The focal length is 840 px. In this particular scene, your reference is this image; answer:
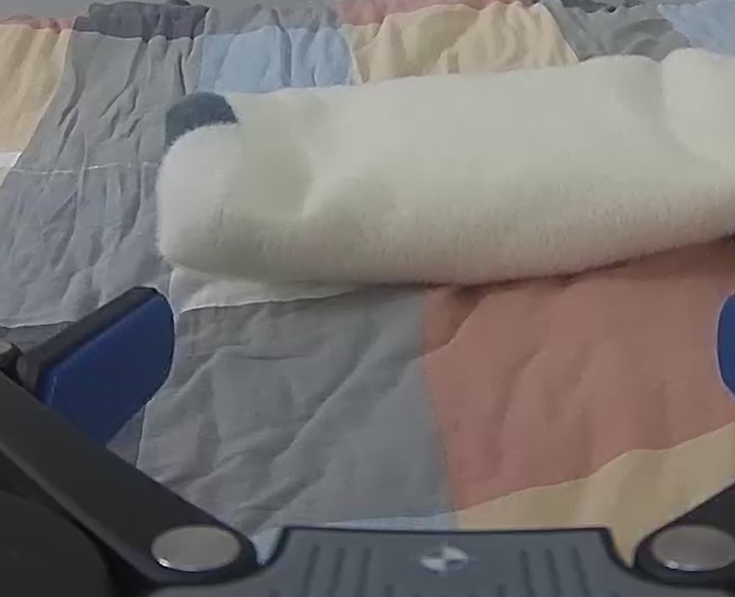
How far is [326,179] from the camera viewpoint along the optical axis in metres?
0.529

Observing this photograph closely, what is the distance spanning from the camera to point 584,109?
1.828 feet

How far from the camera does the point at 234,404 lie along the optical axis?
0.449 m

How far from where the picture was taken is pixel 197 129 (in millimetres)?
527

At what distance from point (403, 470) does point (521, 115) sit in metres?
0.263

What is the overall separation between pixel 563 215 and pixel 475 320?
8.7 centimetres

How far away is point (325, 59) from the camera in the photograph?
83.8 cm

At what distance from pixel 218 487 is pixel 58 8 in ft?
5.886

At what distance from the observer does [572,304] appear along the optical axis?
515 mm

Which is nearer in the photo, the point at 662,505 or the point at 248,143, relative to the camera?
the point at 662,505

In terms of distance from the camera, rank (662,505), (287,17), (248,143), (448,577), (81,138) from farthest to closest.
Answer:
(287,17) → (81,138) → (248,143) → (662,505) → (448,577)

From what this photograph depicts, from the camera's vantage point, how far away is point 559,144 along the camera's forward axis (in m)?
0.536

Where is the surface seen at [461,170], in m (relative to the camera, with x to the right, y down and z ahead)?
(0.058, -0.079, 0.526)

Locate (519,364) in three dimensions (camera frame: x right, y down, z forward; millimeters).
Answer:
(83, 38, 473)

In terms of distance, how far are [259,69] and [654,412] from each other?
544 mm

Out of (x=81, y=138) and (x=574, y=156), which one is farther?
(x=81, y=138)

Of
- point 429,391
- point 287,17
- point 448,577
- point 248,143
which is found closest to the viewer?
point 448,577

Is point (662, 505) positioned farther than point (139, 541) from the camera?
Yes

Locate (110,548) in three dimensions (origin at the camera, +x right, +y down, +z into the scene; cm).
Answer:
(-2.2, 2.2, 7.0)

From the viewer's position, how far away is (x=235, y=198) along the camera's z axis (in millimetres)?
502

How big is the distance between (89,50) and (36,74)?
0.074 metres

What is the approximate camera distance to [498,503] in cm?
39.7

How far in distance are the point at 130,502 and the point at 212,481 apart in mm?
343
